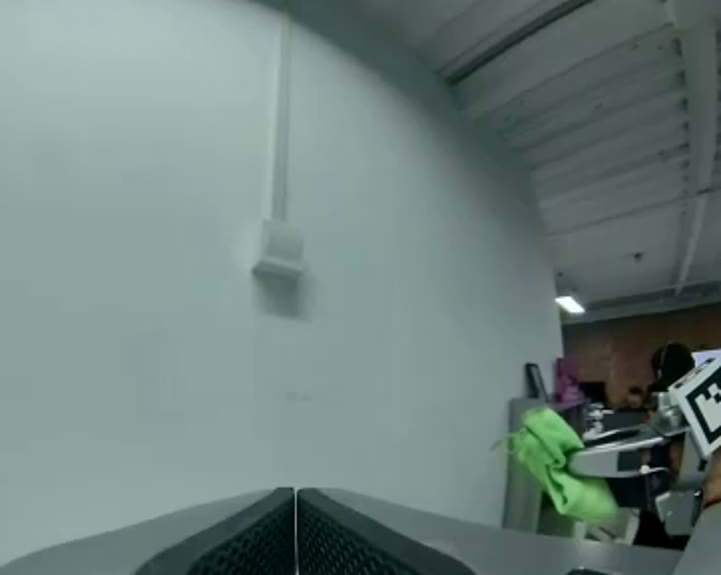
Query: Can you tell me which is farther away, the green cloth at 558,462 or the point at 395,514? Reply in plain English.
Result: It would be the green cloth at 558,462.
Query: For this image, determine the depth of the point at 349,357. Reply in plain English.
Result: The point at 349,357 sits about 61.0 centimeters away.
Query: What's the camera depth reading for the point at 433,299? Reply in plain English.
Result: Estimated at 86.6 centimeters.
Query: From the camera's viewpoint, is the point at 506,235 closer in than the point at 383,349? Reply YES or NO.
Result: NO.
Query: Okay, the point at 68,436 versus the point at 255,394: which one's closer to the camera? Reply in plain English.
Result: Closer: the point at 68,436
